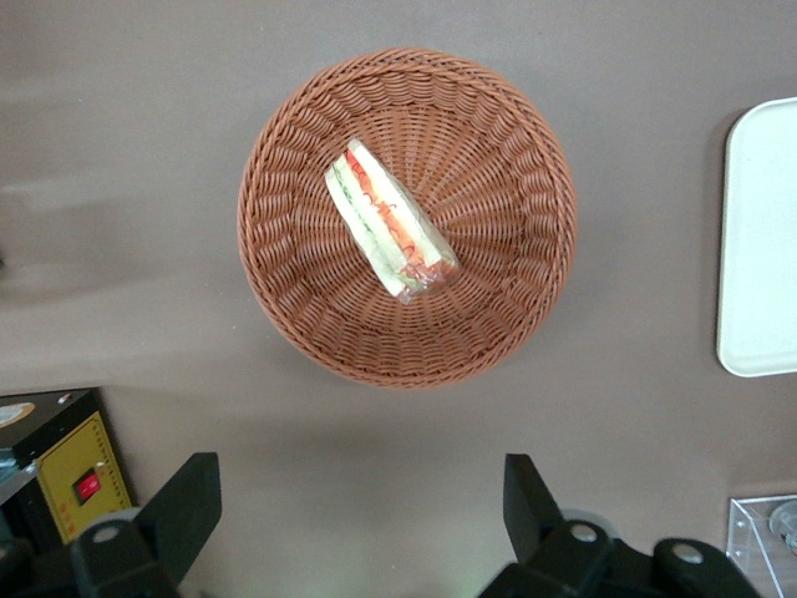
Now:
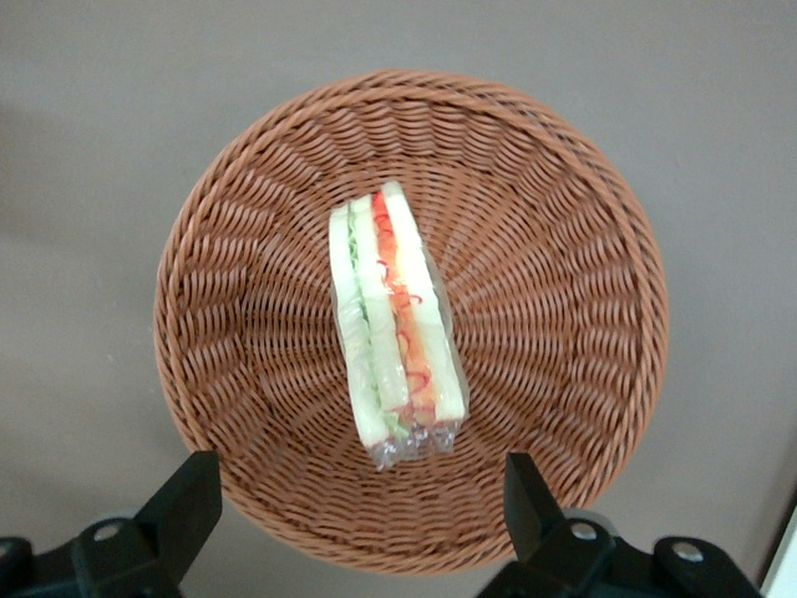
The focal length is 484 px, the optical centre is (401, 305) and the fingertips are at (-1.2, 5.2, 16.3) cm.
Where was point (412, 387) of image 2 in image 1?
[407, 255]
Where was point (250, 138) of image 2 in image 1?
[257, 153]
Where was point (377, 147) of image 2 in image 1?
[334, 120]
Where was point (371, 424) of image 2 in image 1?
[393, 283]
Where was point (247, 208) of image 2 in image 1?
[273, 197]
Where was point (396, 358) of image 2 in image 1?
[393, 243]
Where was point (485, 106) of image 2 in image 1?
[386, 67]
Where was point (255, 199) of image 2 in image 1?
[276, 189]
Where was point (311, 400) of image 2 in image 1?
[366, 300]
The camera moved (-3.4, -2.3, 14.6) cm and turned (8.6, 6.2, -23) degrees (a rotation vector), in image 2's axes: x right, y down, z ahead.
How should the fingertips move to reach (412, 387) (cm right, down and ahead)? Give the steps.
Match in image 1: (407, 255)
Lens distortion: small
Without the rotation = (407, 255) rotated by (-8.6, -6.2, 23) degrees = (361, 322)
Disparity in y = 322 - 387 = -65 px
Pixels from centre = 322 - 305 = 17 px
Depth = (focal length * move down - pixels from centre * move ahead) / disparity = (484 * (-2.3) - 17 * 14.6) / (-65) = (-1113.2 - 248.2) / (-65) = -1361.4 / (-65) = 20.9 cm
Right of the camera = (x - centre x) * depth / focal length = (412 - 401) * 20.9 / 484 = 0.5 cm
Down from the camera = (y - centre y) * depth / focal length = (387 - 305) * 20.9 / 484 = 3.5 cm
From the fingertips = (right, down, depth) - fingertips = (0.5, 3.5, 20.9) - (-1.2, 5.2, 16.3) = (1.7, -1.7, 4.6) cm
Between the fingers? no
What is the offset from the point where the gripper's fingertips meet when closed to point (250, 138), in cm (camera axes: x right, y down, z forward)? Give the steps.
Match in image 1: (257, 153)
Lens distortion: small
Without the rotation = (257, 153) rotated by (-8.6, -6.2, 23) degrees = (264, 171)
Disparity in y = 171 - 138 = 33 px
Pixels from centre = 171 - 305 = -134 px
Depth = (focal length * move down - pixels from centre * move ahead) / disparity = (484 * (-2.3) - (-134) * 14.6) / 33 = (-1113.2 - (-1956.4)) / 33 = 843.2 / 33 = 25.6 cm
Right of the camera = (x - centre x) * depth / focal length = (250 - 401) * 25.6 / 484 = -8.0 cm
Down from the camera = (y - centre y) * depth / focal length = (138 - 305) * 25.6 / 484 = -8.8 cm
From the fingertips = (right, down, depth) - fingertips = (-8.0, -8.8, 25.6) - (-1.2, 5.2, 16.3) = (-6.8, -14.0, 9.3) cm
Between the fingers? no
